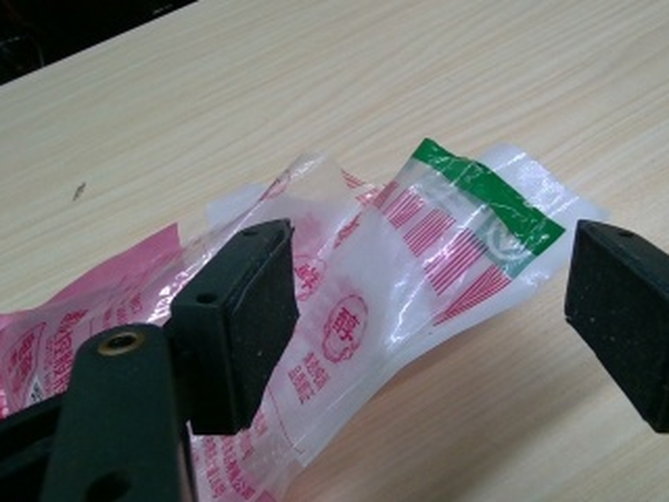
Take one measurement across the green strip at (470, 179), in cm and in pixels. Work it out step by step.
Real size: about 5.4 cm
Edge pixels: (423, 141), (550, 242)
Apparent size = sqrt((550 - 423)^2 + (242 - 141)^2) = 162 px
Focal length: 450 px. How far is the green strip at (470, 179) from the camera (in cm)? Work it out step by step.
Depth = focal length * real size / apparent size = 450 * 5.4 / 162 = 15.0 cm
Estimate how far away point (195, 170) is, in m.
0.269
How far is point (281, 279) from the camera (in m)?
0.094
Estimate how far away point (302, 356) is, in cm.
13.5
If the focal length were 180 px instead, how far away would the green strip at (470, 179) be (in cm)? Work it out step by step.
Depth = focal length * real size / apparent size = 180 * 5.4 / 162 = 6.0 cm
